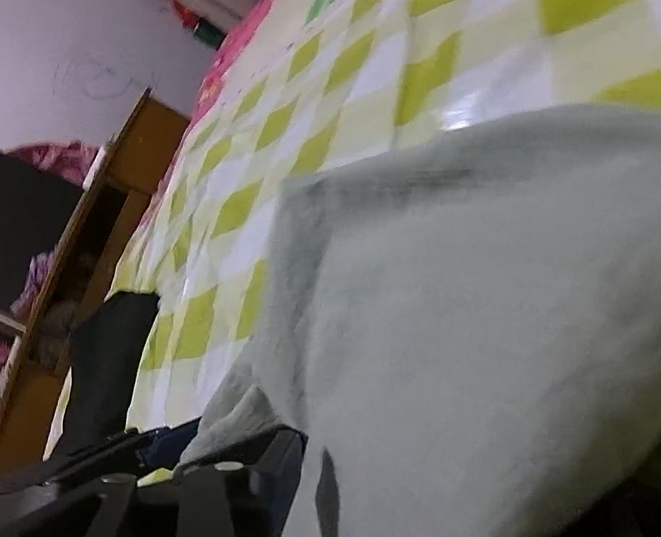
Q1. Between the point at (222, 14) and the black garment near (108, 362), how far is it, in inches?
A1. 87.9

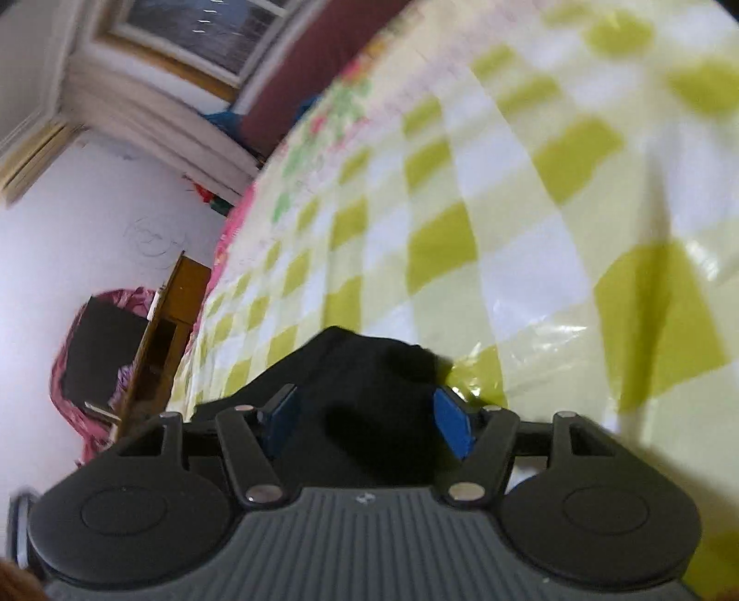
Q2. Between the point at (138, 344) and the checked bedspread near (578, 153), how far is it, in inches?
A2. 76.2

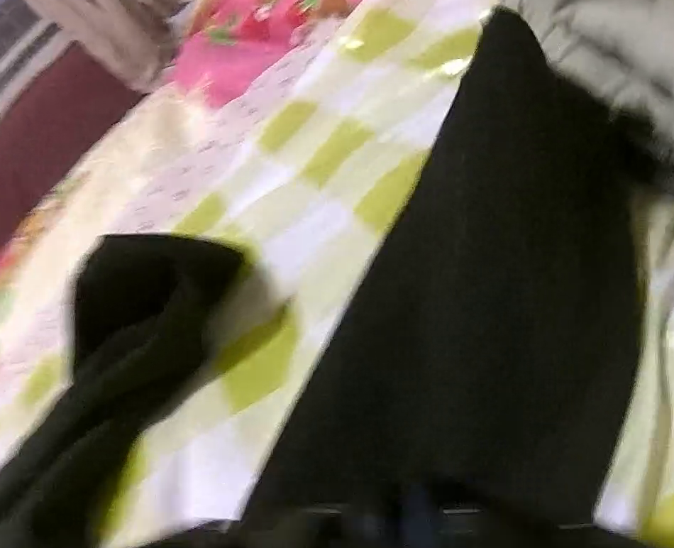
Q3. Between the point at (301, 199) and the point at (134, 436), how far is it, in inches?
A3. 7.0

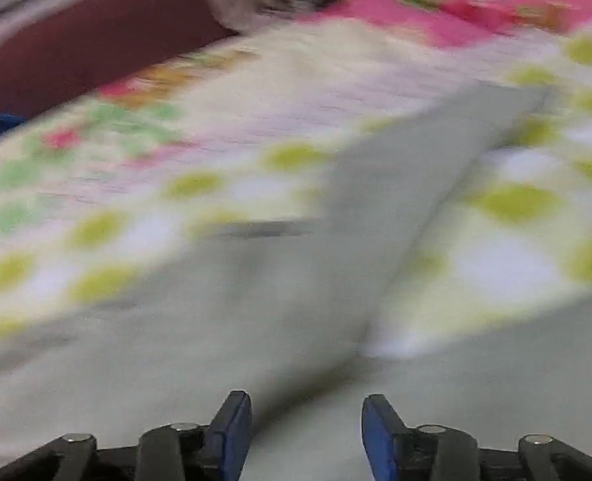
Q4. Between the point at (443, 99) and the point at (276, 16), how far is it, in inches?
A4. 63.4

